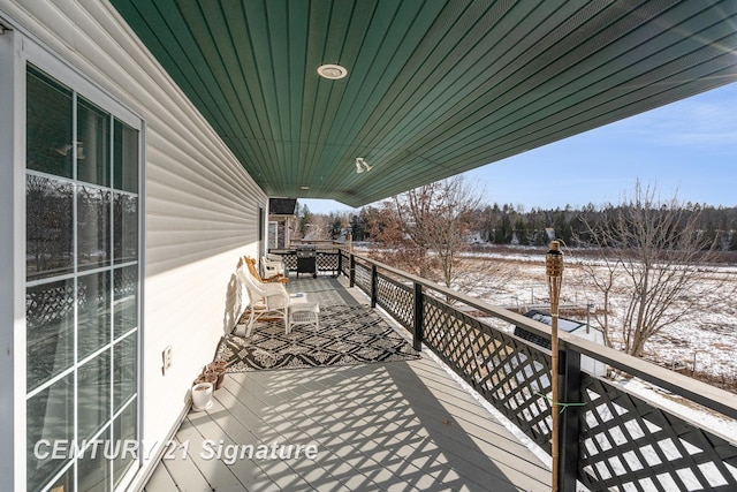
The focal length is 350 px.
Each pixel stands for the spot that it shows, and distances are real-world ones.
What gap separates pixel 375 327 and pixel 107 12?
454 centimetres

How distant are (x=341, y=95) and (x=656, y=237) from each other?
962 centimetres

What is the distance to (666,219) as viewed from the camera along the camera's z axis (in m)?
8.49

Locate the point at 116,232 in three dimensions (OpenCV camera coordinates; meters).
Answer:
(-1.25, -0.07, 1.72)

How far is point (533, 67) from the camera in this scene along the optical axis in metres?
2.12

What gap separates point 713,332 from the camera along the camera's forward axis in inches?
422

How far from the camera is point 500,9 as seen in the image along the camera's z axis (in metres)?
1.62

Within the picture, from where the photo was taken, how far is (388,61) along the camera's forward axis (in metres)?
2.16

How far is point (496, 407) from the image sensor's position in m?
2.67

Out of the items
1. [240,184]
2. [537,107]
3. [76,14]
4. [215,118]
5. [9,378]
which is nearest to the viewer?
[9,378]

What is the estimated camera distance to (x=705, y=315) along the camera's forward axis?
10820mm

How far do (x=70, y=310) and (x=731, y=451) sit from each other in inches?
98.4

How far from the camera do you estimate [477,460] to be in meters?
2.29

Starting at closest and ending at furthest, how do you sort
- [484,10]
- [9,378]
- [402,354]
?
[9,378] < [484,10] < [402,354]

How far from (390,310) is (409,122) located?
3.24 m

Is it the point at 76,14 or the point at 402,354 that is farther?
the point at 402,354

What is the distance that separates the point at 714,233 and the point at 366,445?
36.1ft

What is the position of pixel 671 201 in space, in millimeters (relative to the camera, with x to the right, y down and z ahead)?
(7542, -1116, 8586)

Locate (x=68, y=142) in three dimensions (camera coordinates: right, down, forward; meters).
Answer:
(-1.14, -0.39, 1.31)

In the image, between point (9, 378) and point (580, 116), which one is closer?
point (9, 378)

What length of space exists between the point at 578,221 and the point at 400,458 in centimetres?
1165

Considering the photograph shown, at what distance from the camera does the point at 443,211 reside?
12938 millimetres

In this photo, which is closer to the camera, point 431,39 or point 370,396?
point 431,39
